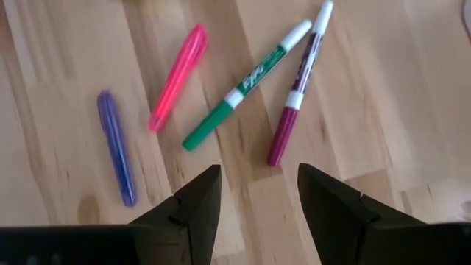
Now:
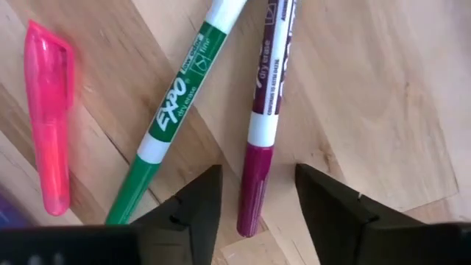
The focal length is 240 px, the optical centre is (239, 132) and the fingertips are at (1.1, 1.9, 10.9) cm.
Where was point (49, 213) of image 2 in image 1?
[151, 126]
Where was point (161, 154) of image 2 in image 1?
[237, 102]
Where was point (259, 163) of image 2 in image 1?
[290, 118]
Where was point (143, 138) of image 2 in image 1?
[231, 91]
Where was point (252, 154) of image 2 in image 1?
[287, 110]
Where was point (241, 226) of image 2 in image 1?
[270, 158]
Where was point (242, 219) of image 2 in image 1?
[272, 153]
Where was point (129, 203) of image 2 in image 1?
[202, 135]
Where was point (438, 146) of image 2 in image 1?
[380, 137]
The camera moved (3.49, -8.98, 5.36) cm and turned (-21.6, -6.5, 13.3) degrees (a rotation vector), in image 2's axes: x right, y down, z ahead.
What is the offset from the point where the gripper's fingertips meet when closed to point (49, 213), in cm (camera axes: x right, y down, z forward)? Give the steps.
Match in image 1: (151, 126)
Lens distortion: small
Corrected for the turn = (151, 126) rotated by (21.6, 6.5, -13.3) degrees = (166, 52)
Shift in y = 52 - 213 = -161 px
Pixels from centre = 52 - 132 = -80 px
Depth = (focal length × move down - pixels from centre × move ahead) / shift = (240 × (-8.98) - (-80) × 5.36) / (-161) = (-2155.2 - (-428.8)) / (-161) = -1726.4 / (-161) = 10.7 cm
Right of the camera ≈ -8.6 cm
Down from the camera ≈ 3.7 cm
Offset = (right, down, depth) - fingertips = (-8.6, 3.7, 10.7) - (1.1, 1.9, 10.9) = (-9.7, 1.8, -0.2) cm
Between the fingers? no
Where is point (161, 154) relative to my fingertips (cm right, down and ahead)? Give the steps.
Match in image 1: (237, 102)
Lens distortion: small
Corrected for the turn = (237, 102) rotated by (21.6, 6.5, -13.3) degrees = (247, -1)
Shift in y = -1 - 154 = -155 px
Pixels from centre = -1 - 132 = -133 px
Depth = (focal length × move down - pixels from centre × move ahead) / shift = (240 × (-8.98) - (-133) × 5.36) / (-155) = (-2155.2 - (-712.88)) / (-155) = -1442.32 / (-155) = 9.3 cm
Right of the camera = (x - centre x) × depth / focal length = (161 - 239) × 9.3 / 240 = -3.0 cm
Down from the camera = (y - centre y) × depth / focal length = (154 - 132) × 9.3 / 240 = 0.9 cm
Offset = (right, down, depth) - fingertips = (-3.0, 0.9, 9.3) - (1.1, 1.9, 10.9) = (-4.1, -1.0, -1.6) cm
Between the fingers? maybe
